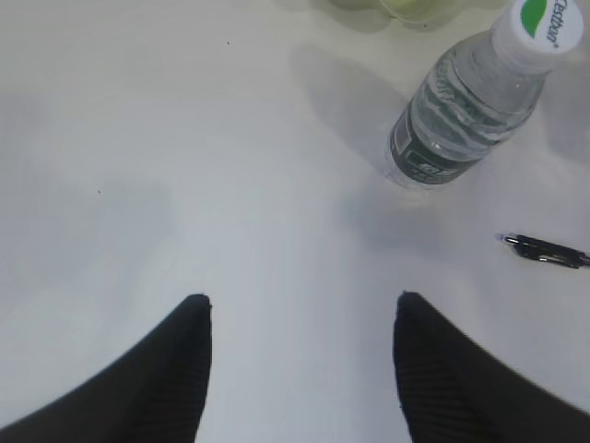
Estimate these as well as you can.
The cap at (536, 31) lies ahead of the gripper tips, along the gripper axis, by 4 in.
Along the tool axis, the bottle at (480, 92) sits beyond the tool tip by 5 in.
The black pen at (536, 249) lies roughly 11 in from the fingertips.
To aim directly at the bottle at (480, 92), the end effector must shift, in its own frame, up.
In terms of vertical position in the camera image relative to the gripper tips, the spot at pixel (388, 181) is further up.
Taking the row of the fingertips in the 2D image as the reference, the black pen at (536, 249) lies above it.
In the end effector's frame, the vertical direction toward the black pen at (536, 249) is down.
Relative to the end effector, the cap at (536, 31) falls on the right.
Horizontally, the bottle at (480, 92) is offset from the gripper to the right.
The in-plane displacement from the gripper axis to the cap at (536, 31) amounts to 4 in to the right and 3 in up.
